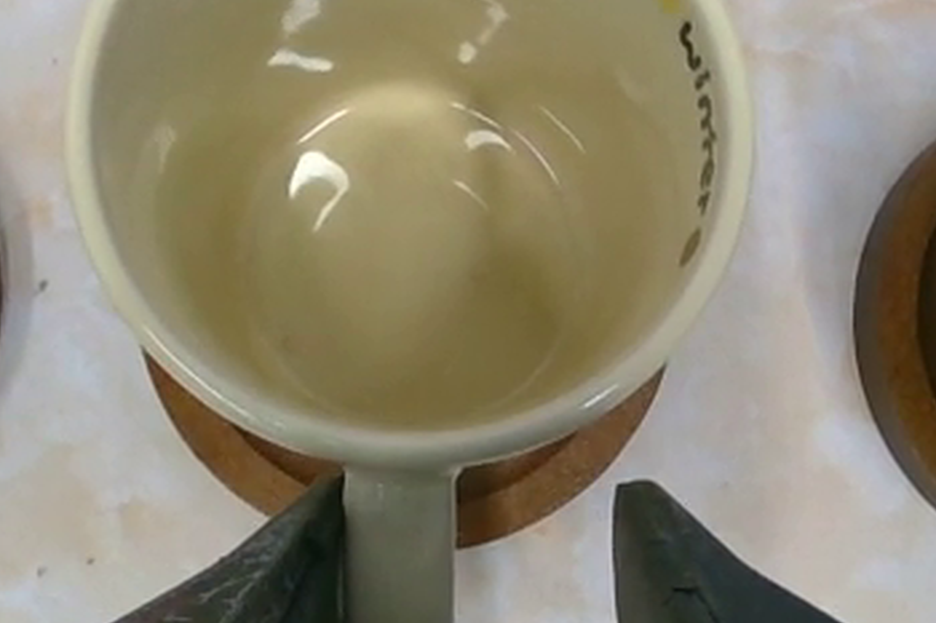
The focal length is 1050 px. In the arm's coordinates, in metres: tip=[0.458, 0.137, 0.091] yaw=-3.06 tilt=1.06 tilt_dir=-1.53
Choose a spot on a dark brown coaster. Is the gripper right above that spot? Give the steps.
Dark brown coaster: pixel (517, 490)
Spot straight below the gripper: (469, 522)
Error right in the picture ≈ 0.010 m
Error up in the picture ≈ 0.006 m
Picture right, in the arm's axes = (cos(yaw), sin(yaw)) = (cos(-3.06), sin(-3.06)) = (-0.997, -0.082)
Picture up, in the arm's axes = (-sin(yaw), cos(yaw)) = (0.082, -0.997)
Move = error right × picture right + error up × picture up = 0.010 × (-0.997, -0.082) + 0.006 × (0.082, -0.997) = (-0.009, -0.007) m
Target = tip + move = (0.458, 0.137) + (-0.009, -0.007) = (0.449, 0.130) m
Distance to move = √((-0.009)² + (-0.007)²) = 0.011 m
Lined up (within 0.02 m)? 0.011 < 0.02, so yes
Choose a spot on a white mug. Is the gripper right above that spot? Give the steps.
White mug: pixel (410, 100)
Spot straight below the gripper: (469, 522)
Error right in the picture ≈ -0.013 m
Error up in the picture ≈ 0.066 m
Picture right, in the arm's axes = (cos(yaw), sin(yaw)) = (cos(-3.06), sin(-3.06)) = (-0.997, -0.082)
Picture up, in the arm's axes = (-sin(yaw), cos(yaw)) = (0.082, -0.997)
Move = error right × picture right + error up × picture up = -0.013 × (-0.997, -0.082) + 0.066 × (0.082, -0.997) = (0.018, -0.065) m
Target = tip + move = (0.458, 0.137) + (0.018, -0.065) = (0.476, 0.072) m
Distance to move = √(0.018² + (-0.065)²) = 0.067 m
Lined up (within 0.02 m)? 0.067 ≥ 0.02, so no
